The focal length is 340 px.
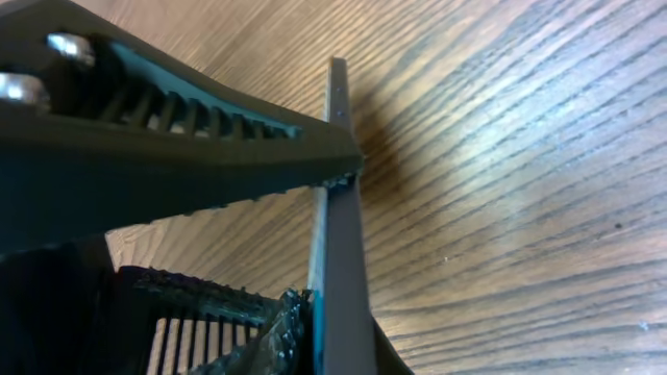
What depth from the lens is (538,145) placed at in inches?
5.83

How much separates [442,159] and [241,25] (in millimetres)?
181

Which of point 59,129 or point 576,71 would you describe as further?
point 576,71

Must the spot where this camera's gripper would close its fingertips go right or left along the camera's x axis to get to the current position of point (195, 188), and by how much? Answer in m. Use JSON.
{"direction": "left", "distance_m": 0.021}

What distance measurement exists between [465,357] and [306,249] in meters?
0.104

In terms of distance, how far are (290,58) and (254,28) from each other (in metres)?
0.044

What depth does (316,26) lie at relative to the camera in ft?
0.700

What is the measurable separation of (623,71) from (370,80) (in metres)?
0.112

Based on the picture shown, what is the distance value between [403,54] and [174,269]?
0.246 metres

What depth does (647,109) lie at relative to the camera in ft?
0.422

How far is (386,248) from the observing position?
18.4 centimetres

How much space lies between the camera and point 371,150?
0.625 feet

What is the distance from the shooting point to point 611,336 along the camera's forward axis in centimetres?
13.3

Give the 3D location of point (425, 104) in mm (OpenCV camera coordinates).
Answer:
(49, -42, 175)

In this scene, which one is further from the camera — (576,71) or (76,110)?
(576,71)

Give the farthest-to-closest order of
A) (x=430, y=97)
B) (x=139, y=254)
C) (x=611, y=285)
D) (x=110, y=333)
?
(x=139, y=254)
(x=430, y=97)
(x=611, y=285)
(x=110, y=333)

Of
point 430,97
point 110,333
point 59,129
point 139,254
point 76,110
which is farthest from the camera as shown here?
point 139,254

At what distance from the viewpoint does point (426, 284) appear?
6.77 inches

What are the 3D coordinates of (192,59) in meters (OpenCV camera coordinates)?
(-0.115, -0.105, 0.281)

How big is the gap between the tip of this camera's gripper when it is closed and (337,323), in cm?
4.0

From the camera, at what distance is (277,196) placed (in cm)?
22.7

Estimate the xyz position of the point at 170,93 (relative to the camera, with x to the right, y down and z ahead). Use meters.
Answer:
(-0.035, -0.020, 0.073)

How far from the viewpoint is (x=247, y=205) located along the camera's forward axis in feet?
0.794

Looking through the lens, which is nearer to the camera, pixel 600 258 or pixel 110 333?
pixel 110 333

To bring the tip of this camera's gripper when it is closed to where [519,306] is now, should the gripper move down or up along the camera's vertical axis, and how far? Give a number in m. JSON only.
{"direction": "down", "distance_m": 0.019}

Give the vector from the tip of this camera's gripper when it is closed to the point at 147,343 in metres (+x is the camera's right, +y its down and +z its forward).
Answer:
(-0.061, 0.018, 0.018)

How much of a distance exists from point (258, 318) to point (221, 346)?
0.017 metres
